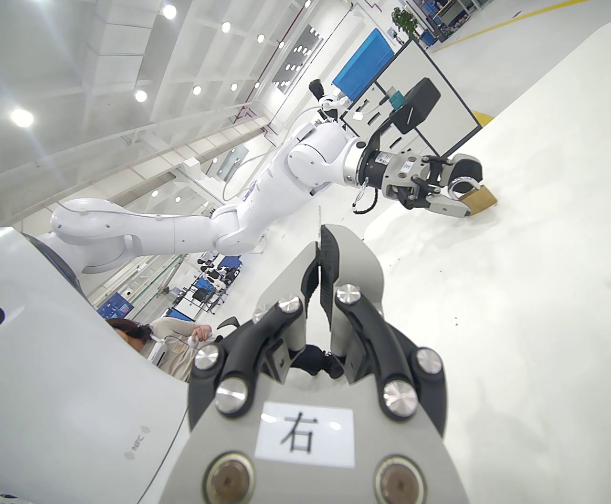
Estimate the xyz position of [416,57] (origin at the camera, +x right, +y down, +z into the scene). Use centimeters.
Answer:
(80.1, -135.1, 160.8)

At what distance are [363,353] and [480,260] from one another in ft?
0.878

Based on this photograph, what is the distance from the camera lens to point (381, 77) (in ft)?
5.599

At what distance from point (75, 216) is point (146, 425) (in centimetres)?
36.8

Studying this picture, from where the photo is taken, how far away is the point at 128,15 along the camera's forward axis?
259.6 centimetres

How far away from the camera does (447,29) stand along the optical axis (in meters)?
4.520

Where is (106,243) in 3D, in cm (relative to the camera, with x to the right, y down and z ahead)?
(-39.7, 0.5, 41.9)

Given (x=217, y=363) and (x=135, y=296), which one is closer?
(x=217, y=363)

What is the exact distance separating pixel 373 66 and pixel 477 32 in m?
3.688

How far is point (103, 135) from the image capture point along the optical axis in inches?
140.61

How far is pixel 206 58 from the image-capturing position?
4.182 m

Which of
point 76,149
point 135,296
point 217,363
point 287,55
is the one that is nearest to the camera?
point 217,363

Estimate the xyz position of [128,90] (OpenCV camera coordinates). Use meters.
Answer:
(-2.912, -2.412, 3.390)

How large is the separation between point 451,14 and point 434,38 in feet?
1.719

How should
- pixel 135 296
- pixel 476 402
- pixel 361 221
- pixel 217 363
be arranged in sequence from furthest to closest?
pixel 135 296 → pixel 361 221 → pixel 476 402 → pixel 217 363

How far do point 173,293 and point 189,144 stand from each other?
11.438 ft

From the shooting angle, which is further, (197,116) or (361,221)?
(197,116)

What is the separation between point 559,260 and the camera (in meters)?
0.192

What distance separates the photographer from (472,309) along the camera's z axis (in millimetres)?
238

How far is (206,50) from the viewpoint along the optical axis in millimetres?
4031

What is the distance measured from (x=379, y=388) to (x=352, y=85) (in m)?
2.220

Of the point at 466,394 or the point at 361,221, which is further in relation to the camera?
the point at 361,221

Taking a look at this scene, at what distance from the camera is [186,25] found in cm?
337.4
